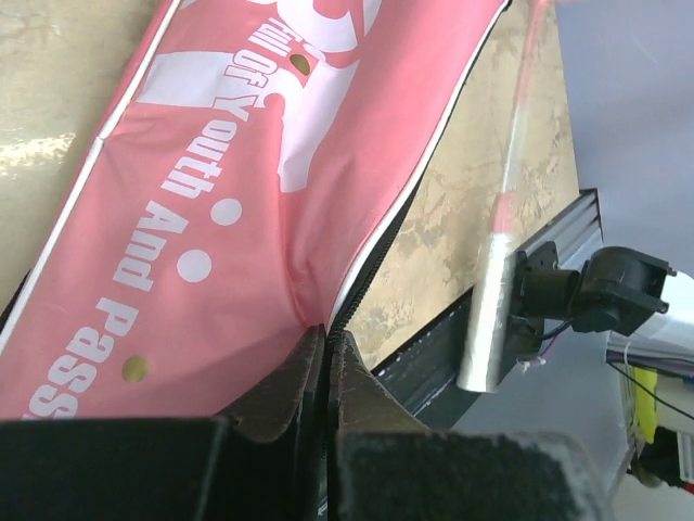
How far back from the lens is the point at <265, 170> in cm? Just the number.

15.0

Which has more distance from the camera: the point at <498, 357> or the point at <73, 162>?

point at <498, 357>

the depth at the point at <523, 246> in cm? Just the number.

56.0

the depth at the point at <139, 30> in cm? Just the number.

24.2

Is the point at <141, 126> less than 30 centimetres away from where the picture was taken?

Yes.

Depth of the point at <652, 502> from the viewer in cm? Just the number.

160.4

